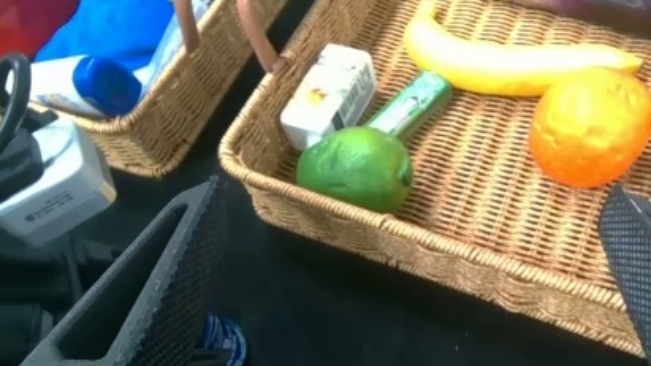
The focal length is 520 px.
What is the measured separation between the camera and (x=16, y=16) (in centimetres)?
51.3

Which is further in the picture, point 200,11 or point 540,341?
point 200,11

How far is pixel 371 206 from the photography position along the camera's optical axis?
327 mm

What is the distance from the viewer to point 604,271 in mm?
311

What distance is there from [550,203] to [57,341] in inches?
12.95

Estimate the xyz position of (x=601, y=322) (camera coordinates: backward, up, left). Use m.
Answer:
(-0.270, -0.078, -0.155)

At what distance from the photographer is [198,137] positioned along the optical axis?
0.465 meters

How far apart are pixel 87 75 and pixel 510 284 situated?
1.045 ft

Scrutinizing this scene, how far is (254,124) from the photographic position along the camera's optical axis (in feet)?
1.243

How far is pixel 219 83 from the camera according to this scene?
18.80 inches

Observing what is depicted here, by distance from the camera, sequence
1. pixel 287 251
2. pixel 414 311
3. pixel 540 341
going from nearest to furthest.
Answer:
pixel 540 341, pixel 414 311, pixel 287 251

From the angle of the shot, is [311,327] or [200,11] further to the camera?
[200,11]

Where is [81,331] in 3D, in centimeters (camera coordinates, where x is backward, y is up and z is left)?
(-8.8, -2.5, 4.1)

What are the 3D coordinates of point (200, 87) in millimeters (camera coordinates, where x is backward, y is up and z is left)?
(-456, 80, 105)

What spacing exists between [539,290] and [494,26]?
262 mm

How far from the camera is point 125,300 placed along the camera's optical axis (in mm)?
97

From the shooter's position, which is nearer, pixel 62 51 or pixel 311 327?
pixel 311 327

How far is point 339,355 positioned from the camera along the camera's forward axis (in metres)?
0.325

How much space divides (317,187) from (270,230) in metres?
0.076

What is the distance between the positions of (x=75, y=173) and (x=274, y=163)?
0.183 metres

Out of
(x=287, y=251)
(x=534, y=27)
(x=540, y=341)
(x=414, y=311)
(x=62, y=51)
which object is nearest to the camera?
(x=540, y=341)

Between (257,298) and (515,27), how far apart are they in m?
0.310

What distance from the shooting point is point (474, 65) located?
38.9 cm
